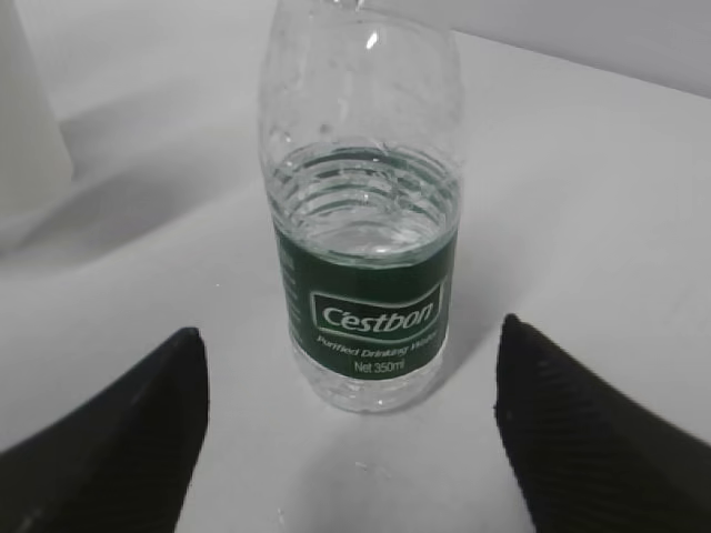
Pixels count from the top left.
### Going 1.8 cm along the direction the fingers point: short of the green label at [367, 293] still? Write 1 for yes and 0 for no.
1

